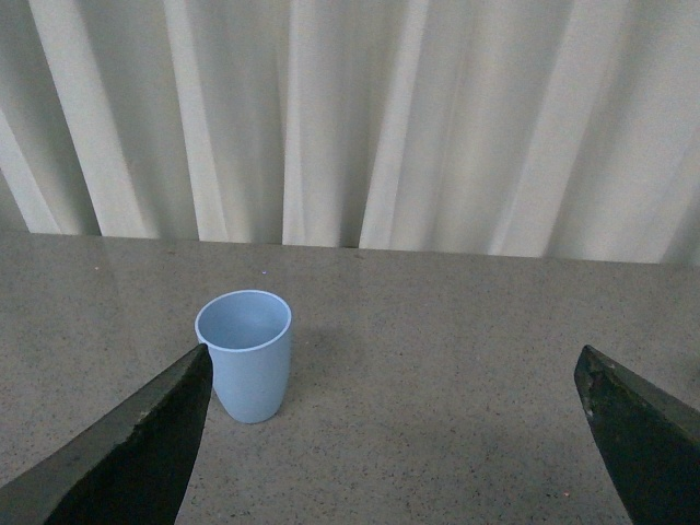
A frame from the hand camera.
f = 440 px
depth of the point at (640, 272) (mm): 647
the point at (395, 411) z-depth (mm): 414
the point at (615, 152) depth estimate (mm): 581
camera range to the point at (521, 206) (mm): 623
measured depth of the point at (202, 109) (mm): 552
larger camera distance the point at (558, 485) or the point at (243, 171): point at (243, 171)
dist the point at (640, 272) to the point at (615, 152) (mm): 192
